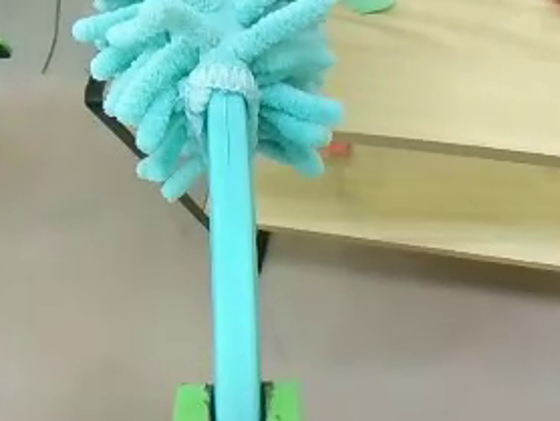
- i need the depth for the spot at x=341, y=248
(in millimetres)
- About 698 mm
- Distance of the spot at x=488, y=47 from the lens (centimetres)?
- About 35.9 cm
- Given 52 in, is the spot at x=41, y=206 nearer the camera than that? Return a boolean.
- True
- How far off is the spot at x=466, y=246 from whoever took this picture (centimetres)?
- About 49.9 cm
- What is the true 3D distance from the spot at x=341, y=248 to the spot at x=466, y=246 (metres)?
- About 0.211 m
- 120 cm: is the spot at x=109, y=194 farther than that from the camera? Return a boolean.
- False
